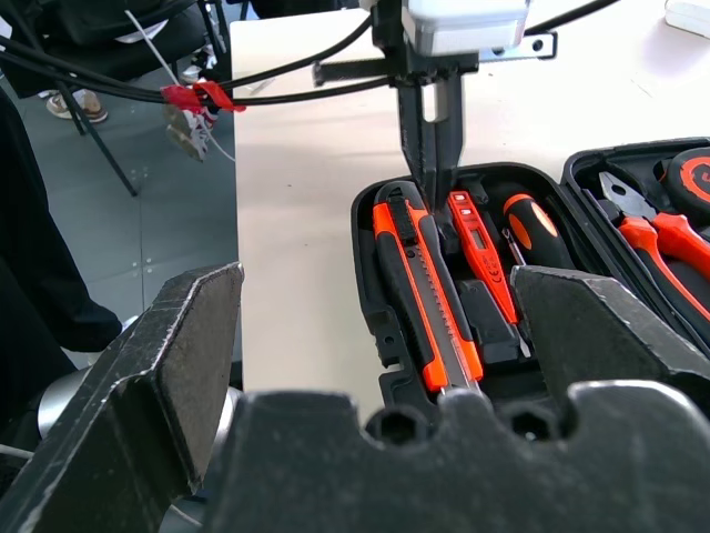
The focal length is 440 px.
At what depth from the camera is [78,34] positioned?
3.609 feet

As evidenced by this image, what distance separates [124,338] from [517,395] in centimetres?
20.0

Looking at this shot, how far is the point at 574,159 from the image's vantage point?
30.9 cm

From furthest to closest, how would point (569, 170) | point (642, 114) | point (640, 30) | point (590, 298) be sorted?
point (640, 30), point (642, 114), point (569, 170), point (590, 298)

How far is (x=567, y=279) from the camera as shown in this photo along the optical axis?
0.259 feet

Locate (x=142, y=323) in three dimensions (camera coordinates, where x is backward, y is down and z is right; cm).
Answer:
(-6.7, 0.9, -3.1)

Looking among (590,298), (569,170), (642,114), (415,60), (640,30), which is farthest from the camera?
(640,30)

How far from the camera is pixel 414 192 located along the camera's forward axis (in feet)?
0.938

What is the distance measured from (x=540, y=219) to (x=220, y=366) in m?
0.245

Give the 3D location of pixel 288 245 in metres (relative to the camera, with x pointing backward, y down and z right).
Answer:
(-0.308, -0.013, -0.041)

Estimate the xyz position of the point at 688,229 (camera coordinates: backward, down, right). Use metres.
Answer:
(-0.256, -0.020, 0.200)

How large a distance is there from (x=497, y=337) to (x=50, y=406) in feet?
1.307

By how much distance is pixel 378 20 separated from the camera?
225 millimetres

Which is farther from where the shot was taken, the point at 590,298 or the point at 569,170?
the point at 569,170

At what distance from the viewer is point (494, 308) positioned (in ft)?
0.792

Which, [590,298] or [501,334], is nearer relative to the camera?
[590,298]

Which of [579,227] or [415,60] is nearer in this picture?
[415,60]

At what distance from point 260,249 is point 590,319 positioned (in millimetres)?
257

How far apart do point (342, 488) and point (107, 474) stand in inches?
1.30

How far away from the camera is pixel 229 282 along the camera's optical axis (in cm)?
9.4

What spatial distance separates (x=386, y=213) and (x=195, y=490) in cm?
22.5

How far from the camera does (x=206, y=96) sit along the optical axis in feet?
1.115

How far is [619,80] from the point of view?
0.412 metres
